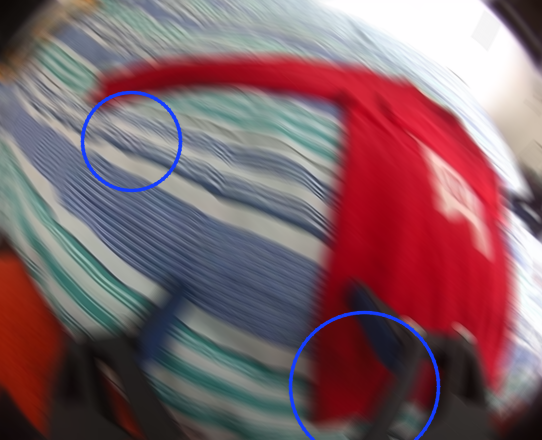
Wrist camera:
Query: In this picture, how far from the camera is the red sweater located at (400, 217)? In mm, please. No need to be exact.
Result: 132 mm.
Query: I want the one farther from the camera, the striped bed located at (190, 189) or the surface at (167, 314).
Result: The striped bed located at (190, 189).
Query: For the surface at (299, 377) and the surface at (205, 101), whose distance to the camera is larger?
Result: The surface at (205, 101).
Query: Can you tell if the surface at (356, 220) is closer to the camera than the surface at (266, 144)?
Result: Yes.
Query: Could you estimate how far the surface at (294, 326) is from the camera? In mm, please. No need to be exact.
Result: 97 mm.
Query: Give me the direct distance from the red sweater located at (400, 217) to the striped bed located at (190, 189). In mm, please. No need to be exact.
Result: 148 mm.
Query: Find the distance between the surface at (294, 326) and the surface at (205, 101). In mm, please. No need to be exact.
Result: 198 mm.
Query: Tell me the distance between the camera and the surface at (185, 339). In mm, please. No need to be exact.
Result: 85 mm.
